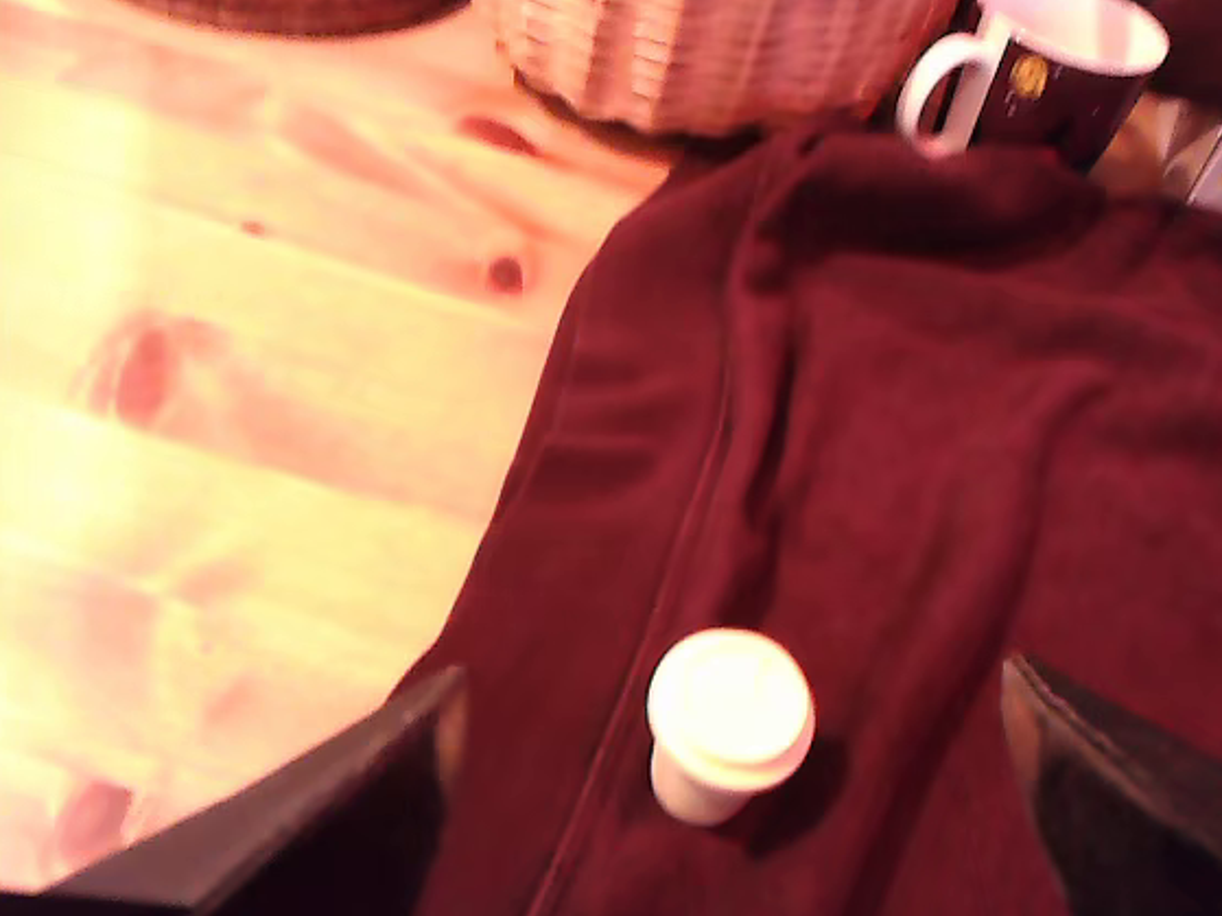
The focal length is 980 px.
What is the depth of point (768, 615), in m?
0.28
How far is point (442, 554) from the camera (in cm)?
28.0
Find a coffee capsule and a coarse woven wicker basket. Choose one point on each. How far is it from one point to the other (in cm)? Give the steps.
Coffee capsule: pixel (724, 722), depth ≈ 21.3 cm
Coarse woven wicker basket: pixel (715, 25), depth ≈ 38.6 cm
Offset in the image plane ≈ 22.9 cm
Depth offset = 38.6 - 21.3 = 17.3 cm
Total distance = √(offset in the image plane² + depth offset²) = √(22.9² + 17.3²) = 28.7 cm
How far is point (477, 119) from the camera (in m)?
0.42
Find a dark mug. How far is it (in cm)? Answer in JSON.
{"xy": [1043, 66], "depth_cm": 40.1}
